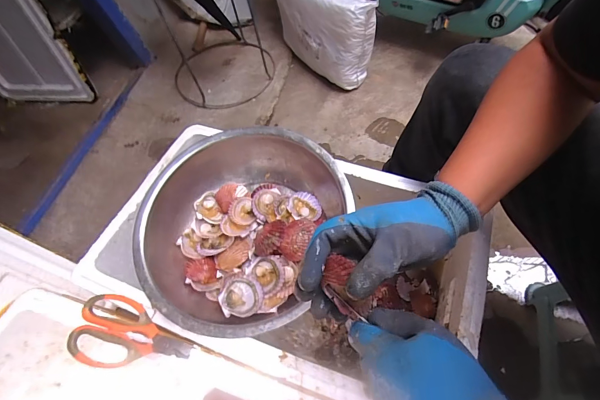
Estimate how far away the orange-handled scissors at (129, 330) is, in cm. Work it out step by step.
Edges: (66, 346), (193, 346)
Real span across the view ≈ 16.9 cm
Apparent span = 193 - 66 = 127 px
Focal length ≈ 330 px
Distance = focal length · real span / apparent span = 330 · 16.9 / 127 = 43.9 cm
